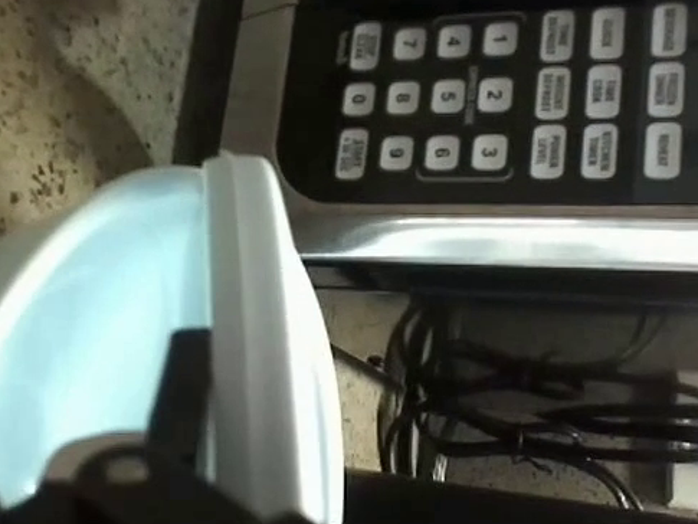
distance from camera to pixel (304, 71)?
0.345 metres.
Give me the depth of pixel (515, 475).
0.587 metres or so.
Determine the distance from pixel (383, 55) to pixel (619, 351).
Best guess: 0.309 metres.
